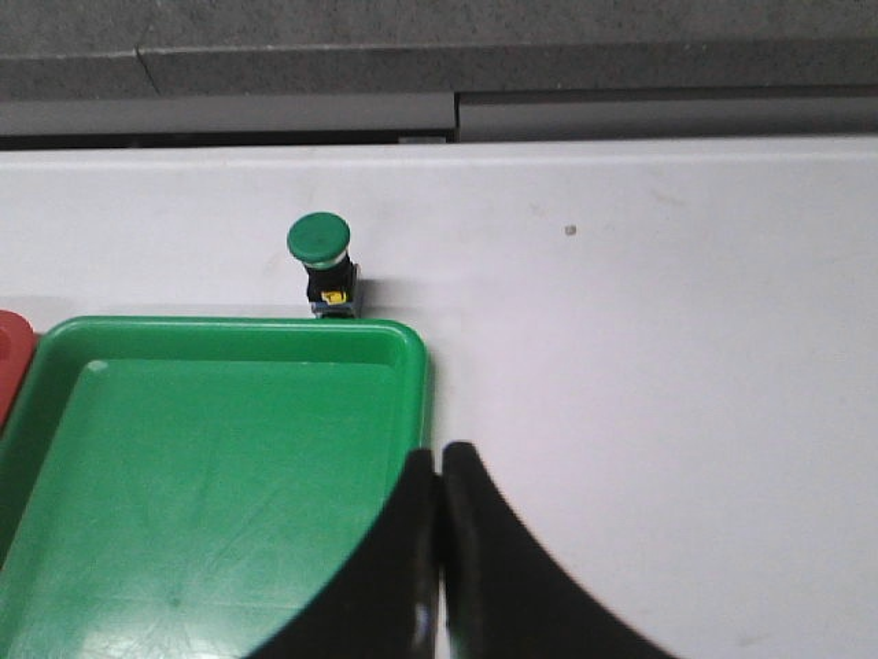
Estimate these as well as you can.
The distance from the camera to the green tray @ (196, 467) comes out to 407 millimetres.
The horizontal offset in the image from the tool tip to the green button is 74 millimetres left.
The left/right displacement of the green tray relative to the tool tip is 148 millimetres left.
Measured along the approach axis, the fingertips are short of the green button by 293 millimetres.
